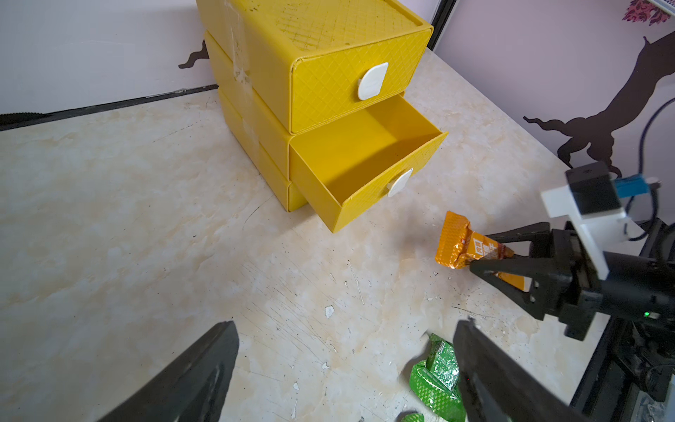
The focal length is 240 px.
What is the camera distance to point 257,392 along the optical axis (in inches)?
9.79

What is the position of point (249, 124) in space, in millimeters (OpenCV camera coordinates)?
(-120, -95, 309)

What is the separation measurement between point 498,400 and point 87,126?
1.807 feet

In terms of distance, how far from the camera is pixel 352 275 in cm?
33.3

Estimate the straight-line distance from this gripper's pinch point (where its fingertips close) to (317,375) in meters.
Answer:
0.22

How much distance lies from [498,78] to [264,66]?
0.77m

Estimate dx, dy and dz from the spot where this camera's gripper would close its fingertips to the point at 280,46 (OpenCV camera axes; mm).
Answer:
(-46, -162, 86)

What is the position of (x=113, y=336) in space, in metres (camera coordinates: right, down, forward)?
(-0.238, 0.133, 0.248)

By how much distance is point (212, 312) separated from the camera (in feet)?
0.91

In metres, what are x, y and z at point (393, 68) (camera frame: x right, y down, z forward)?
(0.059, -0.138, 0.262)

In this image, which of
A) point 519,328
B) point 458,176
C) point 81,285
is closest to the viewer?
point 81,285

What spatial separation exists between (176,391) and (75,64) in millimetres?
530

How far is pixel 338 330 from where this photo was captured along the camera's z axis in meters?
0.29

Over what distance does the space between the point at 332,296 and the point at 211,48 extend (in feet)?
1.11

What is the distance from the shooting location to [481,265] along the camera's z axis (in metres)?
0.27

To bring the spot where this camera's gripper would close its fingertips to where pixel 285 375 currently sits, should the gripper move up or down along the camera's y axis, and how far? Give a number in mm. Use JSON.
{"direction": "down", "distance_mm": 130}

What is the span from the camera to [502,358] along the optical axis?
0.07m

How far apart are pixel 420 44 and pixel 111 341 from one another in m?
0.45

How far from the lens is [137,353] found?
0.24m

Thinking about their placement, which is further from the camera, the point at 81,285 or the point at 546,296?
the point at 81,285

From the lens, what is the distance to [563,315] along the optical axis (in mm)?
228

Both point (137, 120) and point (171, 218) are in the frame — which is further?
point (137, 120)

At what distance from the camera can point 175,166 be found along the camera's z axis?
14.17 inches

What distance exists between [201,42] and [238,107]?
23.7 cm

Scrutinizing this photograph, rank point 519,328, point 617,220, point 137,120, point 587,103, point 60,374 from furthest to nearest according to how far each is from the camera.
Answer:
point 587,103 > point 137,120 > point 519,328 > point 60,374 > point 617,220

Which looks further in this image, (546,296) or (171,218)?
(171,218)

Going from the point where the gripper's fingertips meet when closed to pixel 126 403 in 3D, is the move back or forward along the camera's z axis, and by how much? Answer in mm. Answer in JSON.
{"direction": "back", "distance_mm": 37}
